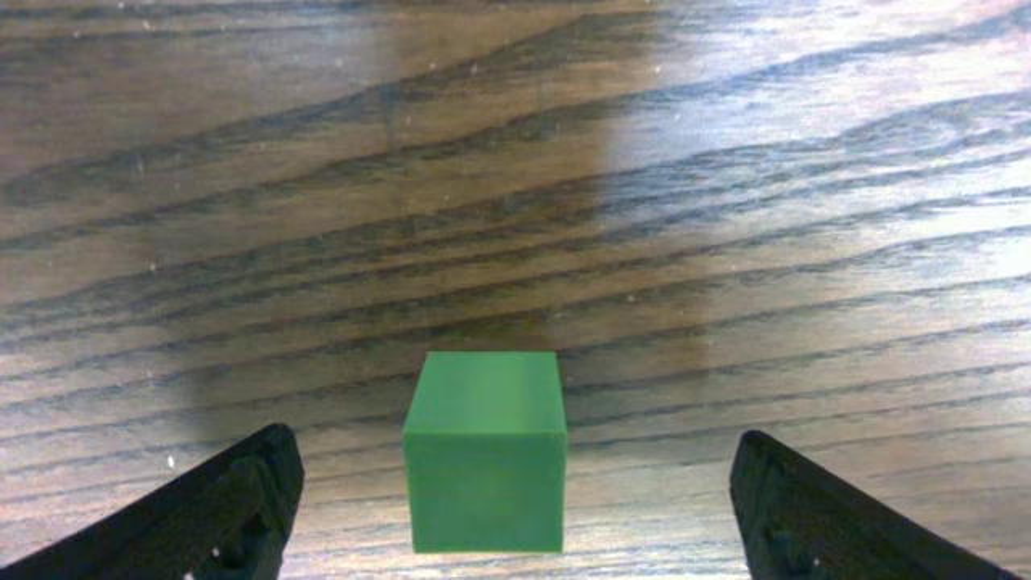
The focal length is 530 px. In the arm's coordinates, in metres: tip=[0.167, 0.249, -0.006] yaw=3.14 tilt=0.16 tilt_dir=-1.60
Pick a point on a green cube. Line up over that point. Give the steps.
Green cube: pixel (485, 451)
Going straight down, the gripper lands at: (514, 457)
Error right in the picture ~ -0.005 m
Error up in the picture ~ 0.012 m
Picture right, in the arm's axes = (cos(yaw), sin(yaw)) = (cos(3.14), sin(3.14)) = (-1.000, 0.002)
Picture up, in the arm's axes = (-sin(yaw), cos(yaw)) = (-0.002, -1.000)
Move = error right * picture right + error up * picture up = -0.005 * (-1.000, 0.002) + 0.012 * (-0.002, -1.000) = (0.005, -0.012) m
Goal = tip + move = (0.167, 0.249) + (0.005, -0.012) = (0.172, 0.237) m
Distance to move = sqrt(0.005**2 + (-0.012)**2) = 0.013 m
Lined up before moving (within 0.02 m)? 0.013 < 0.02, so yes
